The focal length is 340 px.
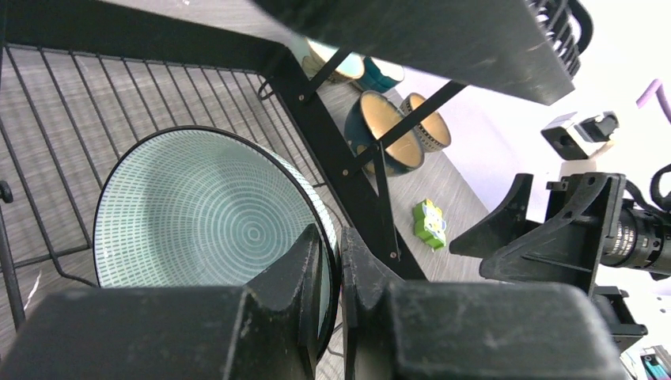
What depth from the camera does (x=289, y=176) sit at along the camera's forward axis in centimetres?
12.9

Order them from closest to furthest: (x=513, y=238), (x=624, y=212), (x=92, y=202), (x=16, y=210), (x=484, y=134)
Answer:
(x=16, y=210)
(x=92, y=202)
(x=624, y=212)
(x=513, y=238)
(x=484, y=134)

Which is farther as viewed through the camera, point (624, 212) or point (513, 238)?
point (513, 238)

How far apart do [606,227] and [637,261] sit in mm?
82

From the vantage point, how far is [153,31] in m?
0.275

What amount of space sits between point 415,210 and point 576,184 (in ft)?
0.792

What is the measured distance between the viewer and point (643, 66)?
1.812ft

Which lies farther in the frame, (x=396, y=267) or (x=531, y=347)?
(x=396, y=267)

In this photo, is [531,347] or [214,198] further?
[214,198]

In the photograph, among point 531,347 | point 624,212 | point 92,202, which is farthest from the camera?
point 624,212

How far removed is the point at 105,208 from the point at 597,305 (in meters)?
0.531

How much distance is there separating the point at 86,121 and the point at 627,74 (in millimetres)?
758

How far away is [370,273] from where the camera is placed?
9.1 centimetres

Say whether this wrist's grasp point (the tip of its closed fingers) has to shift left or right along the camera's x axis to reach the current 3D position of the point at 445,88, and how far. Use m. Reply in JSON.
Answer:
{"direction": "right", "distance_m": 0.090}

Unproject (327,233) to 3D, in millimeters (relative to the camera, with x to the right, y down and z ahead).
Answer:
(-3, 16, 129)

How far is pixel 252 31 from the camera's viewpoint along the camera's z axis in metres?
0.468

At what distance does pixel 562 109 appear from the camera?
623mm

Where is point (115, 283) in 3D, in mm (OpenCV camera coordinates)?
(-101, 42, 155)

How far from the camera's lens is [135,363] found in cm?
3.0

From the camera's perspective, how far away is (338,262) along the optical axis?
0.423ft

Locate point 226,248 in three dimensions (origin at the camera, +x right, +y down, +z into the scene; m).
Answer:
(-0.057, 0.030, 0.180)

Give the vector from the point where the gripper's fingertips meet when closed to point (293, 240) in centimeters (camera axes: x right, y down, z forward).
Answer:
(-1.8, 0.6, 1.9)

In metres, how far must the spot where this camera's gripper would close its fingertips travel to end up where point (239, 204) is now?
0.052

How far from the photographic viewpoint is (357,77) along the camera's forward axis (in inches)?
18.54

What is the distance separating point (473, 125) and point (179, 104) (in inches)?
22.83

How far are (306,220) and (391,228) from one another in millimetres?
188

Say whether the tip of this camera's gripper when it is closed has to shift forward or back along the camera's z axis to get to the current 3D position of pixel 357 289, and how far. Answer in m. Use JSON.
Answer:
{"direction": "back", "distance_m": 0.071}
